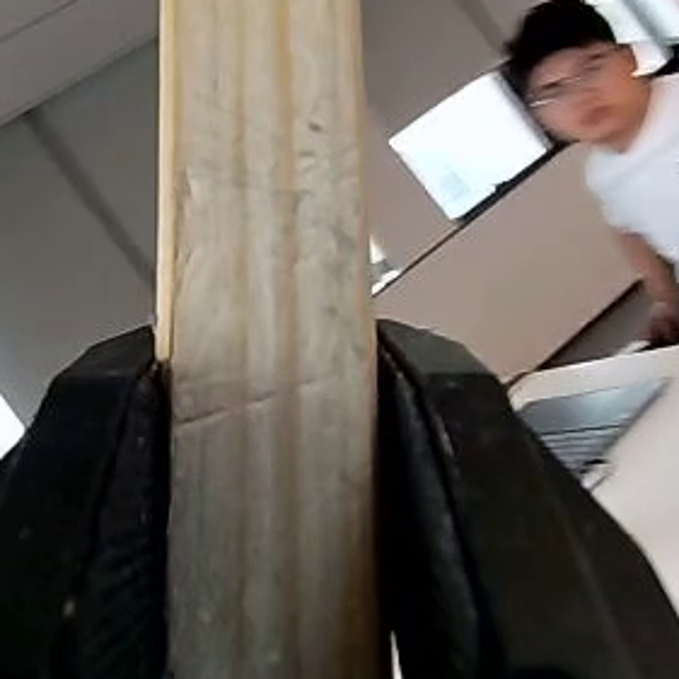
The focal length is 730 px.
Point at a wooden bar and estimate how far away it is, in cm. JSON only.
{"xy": [276, 665], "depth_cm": 7.3}
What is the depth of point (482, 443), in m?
0.07
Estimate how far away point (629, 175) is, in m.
1.28
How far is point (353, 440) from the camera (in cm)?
7.7
